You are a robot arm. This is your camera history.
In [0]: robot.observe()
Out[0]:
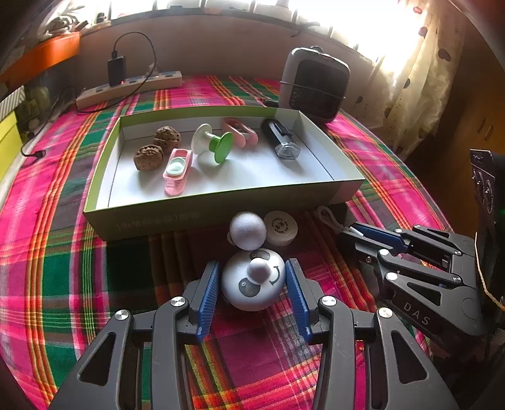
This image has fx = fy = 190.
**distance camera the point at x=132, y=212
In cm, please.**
about 10.6 centimeters

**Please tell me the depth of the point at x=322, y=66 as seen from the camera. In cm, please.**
about 23.0 centimeters

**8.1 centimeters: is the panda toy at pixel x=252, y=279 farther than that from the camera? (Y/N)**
Y

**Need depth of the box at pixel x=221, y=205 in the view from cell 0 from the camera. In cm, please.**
about 12.9 centimeters

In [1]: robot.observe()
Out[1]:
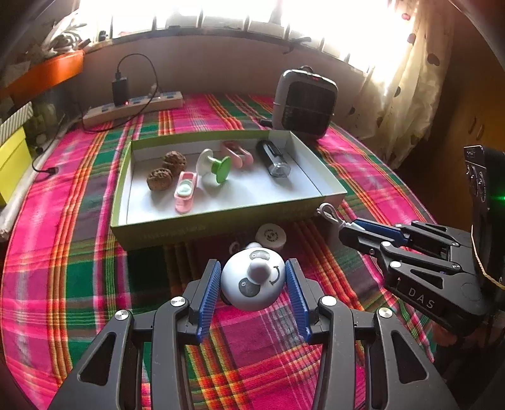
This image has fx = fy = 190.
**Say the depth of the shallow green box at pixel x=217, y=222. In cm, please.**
about 16.3 centimeters

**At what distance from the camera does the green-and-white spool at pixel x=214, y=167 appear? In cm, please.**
about 20.9 centimeters

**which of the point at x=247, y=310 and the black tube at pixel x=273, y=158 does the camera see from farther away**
the black tube at pixel x=273, y=158

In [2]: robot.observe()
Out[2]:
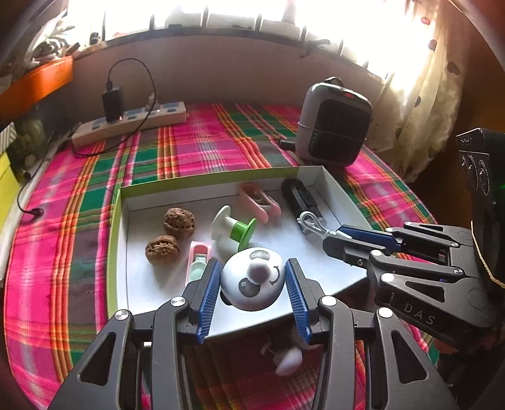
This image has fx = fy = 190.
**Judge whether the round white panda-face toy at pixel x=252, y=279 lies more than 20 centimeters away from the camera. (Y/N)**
N

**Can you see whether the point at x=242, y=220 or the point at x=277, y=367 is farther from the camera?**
the point at x=242, y=220

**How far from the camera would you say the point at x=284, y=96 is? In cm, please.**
about 49.8 centimeters

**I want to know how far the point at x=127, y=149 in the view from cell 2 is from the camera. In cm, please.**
about 26.0 centimeters

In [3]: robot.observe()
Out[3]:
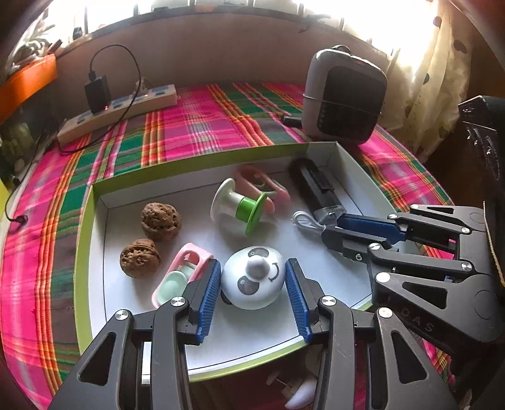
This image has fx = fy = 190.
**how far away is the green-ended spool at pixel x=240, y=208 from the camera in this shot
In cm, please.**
about 13.1 centimeters

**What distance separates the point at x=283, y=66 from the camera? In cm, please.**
about 40.6 centimeters

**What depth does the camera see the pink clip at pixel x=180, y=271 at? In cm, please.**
about 10.1 centimeters

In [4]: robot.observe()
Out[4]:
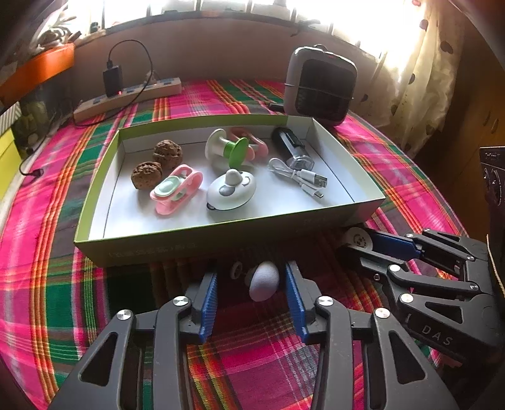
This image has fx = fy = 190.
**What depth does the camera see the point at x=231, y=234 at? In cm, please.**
about 11.6 centimeters

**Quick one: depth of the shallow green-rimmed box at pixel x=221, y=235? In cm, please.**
about 11.3 centimeters

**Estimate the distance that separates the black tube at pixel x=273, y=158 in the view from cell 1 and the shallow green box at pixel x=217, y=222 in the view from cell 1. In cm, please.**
about 13.1 centimeters

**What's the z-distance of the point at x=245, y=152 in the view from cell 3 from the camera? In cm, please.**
about 15.8 centimeters

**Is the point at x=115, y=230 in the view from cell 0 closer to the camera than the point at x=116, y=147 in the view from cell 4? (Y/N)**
Y

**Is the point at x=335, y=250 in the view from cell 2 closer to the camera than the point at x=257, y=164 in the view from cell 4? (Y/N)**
Y

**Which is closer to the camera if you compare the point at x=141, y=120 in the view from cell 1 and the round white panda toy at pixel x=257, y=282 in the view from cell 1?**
the round white panda toy at pixel x=257, y=282 in the view from cell 1

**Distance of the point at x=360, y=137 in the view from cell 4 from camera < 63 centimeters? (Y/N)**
Y

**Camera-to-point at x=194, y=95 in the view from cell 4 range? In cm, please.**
about 33.2 centimeters

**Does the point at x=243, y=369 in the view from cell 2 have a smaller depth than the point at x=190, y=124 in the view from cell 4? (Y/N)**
Y

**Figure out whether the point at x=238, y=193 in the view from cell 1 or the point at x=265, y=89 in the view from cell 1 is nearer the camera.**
the point at x=238, y=193 in the view from cell 1

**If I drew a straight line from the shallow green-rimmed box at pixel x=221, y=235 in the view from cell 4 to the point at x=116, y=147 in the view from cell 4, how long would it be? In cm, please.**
about 15.4 centimeters

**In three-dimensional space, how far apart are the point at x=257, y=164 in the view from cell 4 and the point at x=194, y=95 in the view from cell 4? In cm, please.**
about 26.4 centimeters

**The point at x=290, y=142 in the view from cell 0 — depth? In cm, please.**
about 20.5 centimeters

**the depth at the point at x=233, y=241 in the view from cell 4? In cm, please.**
about 12.4 centimeters

